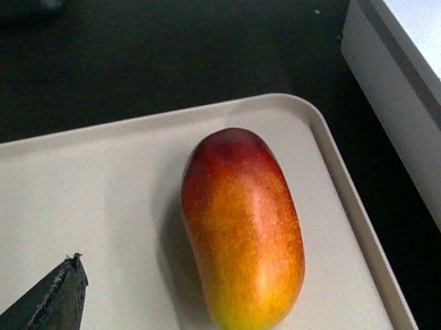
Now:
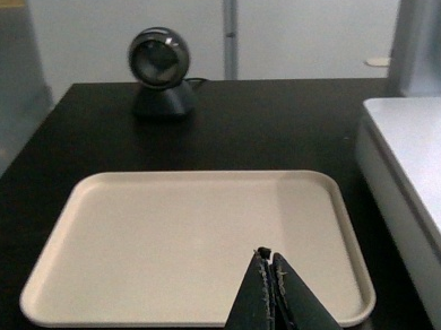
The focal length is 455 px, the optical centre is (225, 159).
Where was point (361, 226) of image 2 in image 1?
[373, 191]
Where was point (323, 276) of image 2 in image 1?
[333, 314]
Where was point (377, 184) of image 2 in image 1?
[396, 120]
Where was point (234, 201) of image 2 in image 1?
[163, 173]
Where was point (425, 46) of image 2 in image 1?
out of view
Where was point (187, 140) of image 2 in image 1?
[71, 56]
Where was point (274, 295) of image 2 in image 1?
on the gripper
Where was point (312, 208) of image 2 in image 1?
[291, 167]
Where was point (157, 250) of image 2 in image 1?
hidden
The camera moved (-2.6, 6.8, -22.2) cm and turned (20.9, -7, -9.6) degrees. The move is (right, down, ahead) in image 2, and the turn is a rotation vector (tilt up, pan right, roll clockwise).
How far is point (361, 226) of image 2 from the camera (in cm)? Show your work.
In image 1: (373, 191)
Lens distortion: small
Without the rotation = (373, 191) rotated by (-20.9, 7, 9.6) degrees = (435, 412)
Shift in y = 412 - 226 = 186 px
Pixels from centre = 412 - 159 = 253 px
Depth = (focal length * move down - pixels from centre * move ahead) / shift = (455 * 6.8 - 253 * (-22.2)) / 186 = (3094 - (-5616.6)) / 186 = 8710.6 / 186 = 46.8 cm
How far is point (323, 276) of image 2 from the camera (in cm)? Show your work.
In image 1: (333, 314)
Lens distortion: small
Without the rotation = (333, 314) rotated by (-20.9, 7, 9.6) degrees = (377, 577)
Shift in y = 577 - 276 = 301 px
Pixels from centre = 577 - 159 = 418 px
Depth = (focal length * move down - pixels from centre * move ahead) / shift = (455 * 6.8 - 418 * (-22.2)) / 301 = (3094 - (-9279.6)) / 301 = 12373.6 / 301 = 41.1 cm
